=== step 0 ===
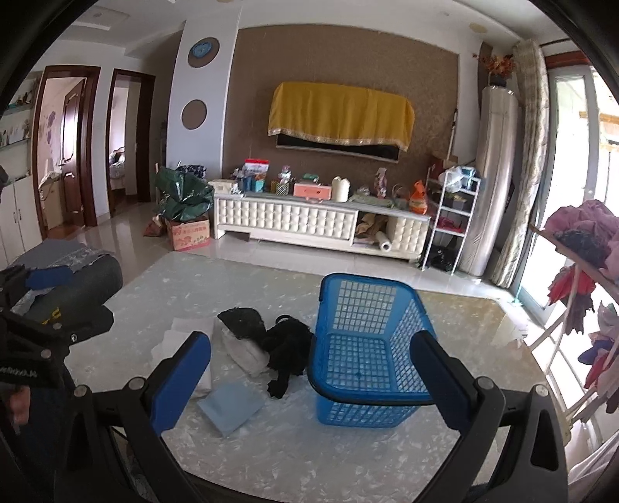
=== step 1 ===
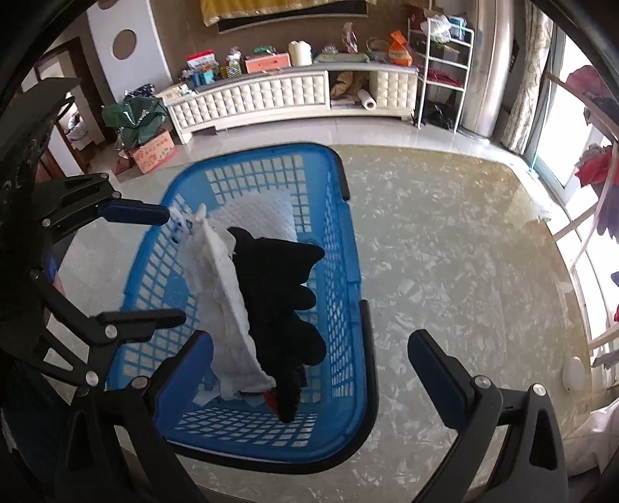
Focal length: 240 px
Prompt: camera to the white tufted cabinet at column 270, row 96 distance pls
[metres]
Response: Around 1.20 metres.

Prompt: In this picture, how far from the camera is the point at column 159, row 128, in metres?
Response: That's 1.17 metres.

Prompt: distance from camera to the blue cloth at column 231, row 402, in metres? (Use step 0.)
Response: The camera is 0.28 metres from the blue cloth at column 231, row 402.

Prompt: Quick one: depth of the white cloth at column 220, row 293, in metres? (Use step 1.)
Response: It's 0.17 metres away.

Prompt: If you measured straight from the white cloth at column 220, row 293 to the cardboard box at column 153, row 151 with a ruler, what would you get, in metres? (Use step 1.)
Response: The distance is about 1.63 metres.

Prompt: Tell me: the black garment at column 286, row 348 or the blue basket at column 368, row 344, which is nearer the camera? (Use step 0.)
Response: The black garment, by the look of it.

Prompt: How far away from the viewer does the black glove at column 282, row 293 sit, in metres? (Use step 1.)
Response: Estimated at 0.17 metres.

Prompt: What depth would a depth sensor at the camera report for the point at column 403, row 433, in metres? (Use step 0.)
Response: Close to 0.27 metres.

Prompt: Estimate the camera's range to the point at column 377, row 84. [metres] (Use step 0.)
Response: I'd say 1.42 metres.

